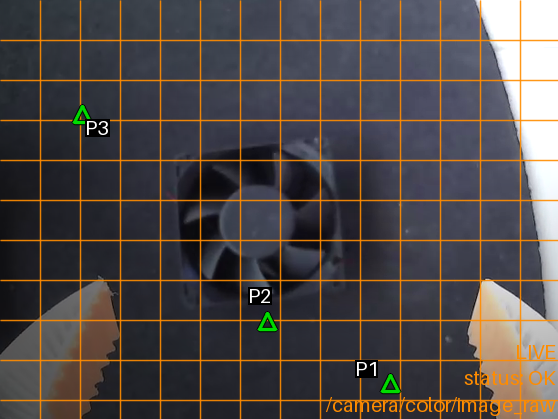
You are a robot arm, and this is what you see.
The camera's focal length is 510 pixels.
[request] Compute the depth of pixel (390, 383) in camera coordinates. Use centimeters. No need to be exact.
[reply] ~31 cm
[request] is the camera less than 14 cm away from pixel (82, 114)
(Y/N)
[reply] N
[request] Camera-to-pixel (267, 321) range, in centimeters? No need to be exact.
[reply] ~31 cm
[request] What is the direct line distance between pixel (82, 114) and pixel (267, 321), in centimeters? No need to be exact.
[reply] ~20 cm
